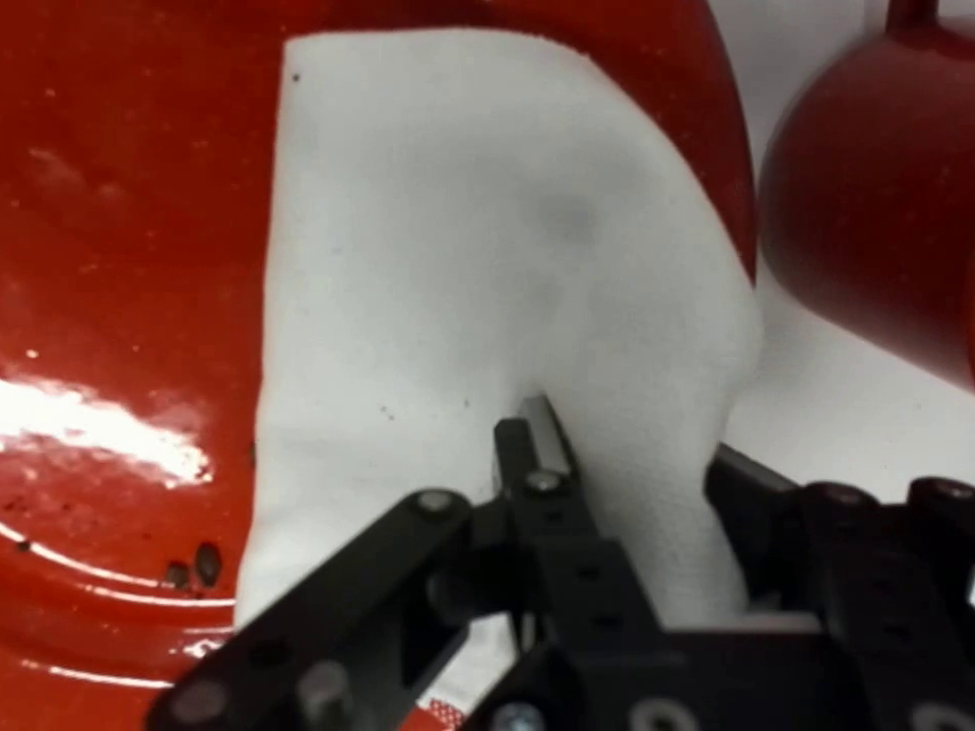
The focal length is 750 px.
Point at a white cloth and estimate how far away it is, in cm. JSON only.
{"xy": [458, 234], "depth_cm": 15.8}
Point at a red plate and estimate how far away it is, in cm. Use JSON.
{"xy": [92, 254], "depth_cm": 17.4}
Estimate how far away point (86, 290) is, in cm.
17.7
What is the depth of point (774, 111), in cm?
19.4
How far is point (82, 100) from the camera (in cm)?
16.1
